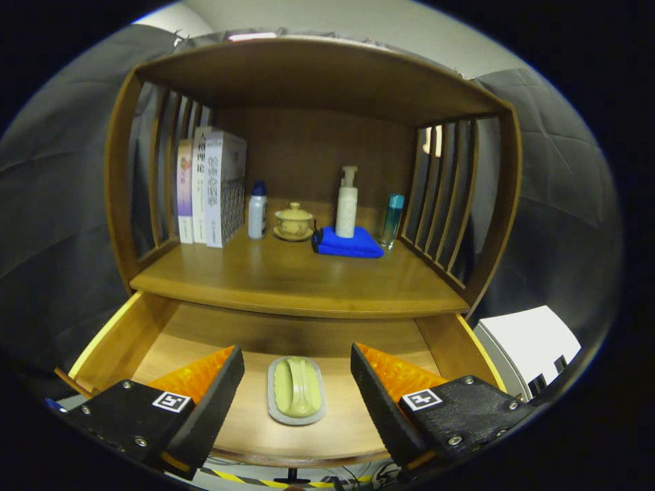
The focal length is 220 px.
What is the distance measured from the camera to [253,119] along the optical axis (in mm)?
449

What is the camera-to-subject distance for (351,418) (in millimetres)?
201

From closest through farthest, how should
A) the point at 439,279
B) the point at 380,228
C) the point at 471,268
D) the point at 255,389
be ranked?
the point at 255,389 → the point at 439,279 → the point at 380,228 → the point at 471,268

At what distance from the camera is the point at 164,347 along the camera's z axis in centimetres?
24.8

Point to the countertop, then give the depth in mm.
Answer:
(288, 283), 308 mm

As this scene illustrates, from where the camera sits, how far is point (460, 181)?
0.349 meters

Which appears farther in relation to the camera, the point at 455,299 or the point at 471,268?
the point at 471,268

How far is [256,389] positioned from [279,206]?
46.5 cm

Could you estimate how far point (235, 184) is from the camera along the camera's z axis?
43.1 cm

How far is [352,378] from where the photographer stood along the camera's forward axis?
270mm

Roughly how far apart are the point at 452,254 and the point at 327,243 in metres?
0.243

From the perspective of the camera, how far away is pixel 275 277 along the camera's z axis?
1.042 feet

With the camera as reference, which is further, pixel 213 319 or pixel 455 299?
pixel 213 319

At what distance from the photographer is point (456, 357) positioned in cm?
26.2

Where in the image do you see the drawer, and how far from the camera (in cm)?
[139,340], 21.1 cm

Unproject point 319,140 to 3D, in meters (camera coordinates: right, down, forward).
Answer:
(-0.010, -0.296, 0.491)

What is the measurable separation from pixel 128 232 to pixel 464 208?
0.530 meters

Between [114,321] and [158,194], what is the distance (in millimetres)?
248

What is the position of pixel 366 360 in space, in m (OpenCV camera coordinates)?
(0.026, 0.078, 0.116)

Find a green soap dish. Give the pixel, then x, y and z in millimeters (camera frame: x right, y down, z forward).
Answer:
[297, 390], at (-28, 193, 206)
